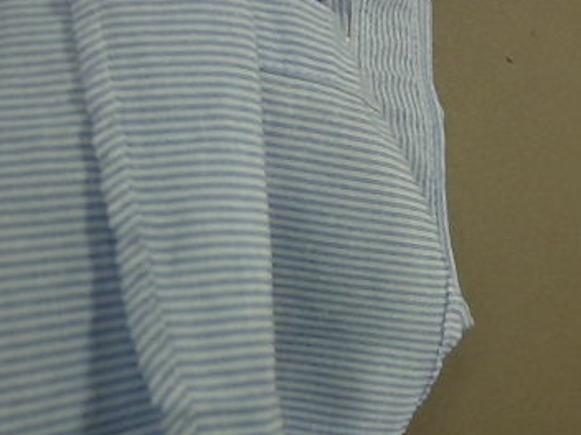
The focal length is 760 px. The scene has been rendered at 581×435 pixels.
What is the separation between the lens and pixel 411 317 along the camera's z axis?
0.218 metres

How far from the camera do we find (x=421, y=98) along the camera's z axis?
10.55 inches

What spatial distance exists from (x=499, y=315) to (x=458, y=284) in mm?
20

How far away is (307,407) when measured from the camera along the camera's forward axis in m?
0.211

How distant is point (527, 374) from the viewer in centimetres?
26.7

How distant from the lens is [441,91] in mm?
276

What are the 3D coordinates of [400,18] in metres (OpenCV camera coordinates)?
(0.039, -0.071, 0.272)

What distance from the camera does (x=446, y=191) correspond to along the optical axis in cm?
26.7

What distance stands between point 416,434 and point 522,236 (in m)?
0.085

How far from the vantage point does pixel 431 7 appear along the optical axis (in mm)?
283

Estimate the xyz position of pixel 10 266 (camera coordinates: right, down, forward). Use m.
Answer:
(-0.057, 0.010, 0.153)

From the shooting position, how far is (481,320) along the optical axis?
26.2 centimetres

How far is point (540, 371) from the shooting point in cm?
27.0

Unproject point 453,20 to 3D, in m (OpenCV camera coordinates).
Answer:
(0.061, -0.074, 0.287)
